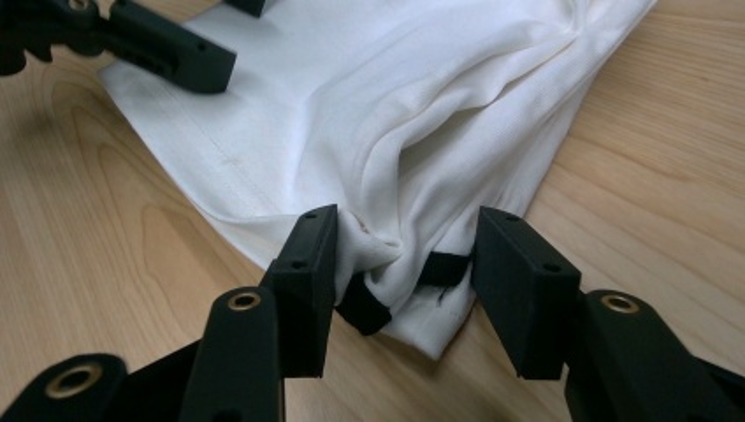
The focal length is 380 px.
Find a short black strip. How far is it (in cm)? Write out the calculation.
Position in the image: (361, 310)
Edge pixels: (346, 289), (384, 326)
Size in the image = sqrt((384 - 346)**2 + (326 - 289)**2) = 53 px
True size ~ 1.2 cm
Distance from the camera = focal length * true size / size in the image = 380 * 1.2 / 53 = 8.6 cm
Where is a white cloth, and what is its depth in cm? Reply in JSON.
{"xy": [394, 109], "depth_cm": 9.2}
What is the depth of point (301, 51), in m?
0.168
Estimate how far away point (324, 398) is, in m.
0.102
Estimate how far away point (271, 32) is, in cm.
17.7
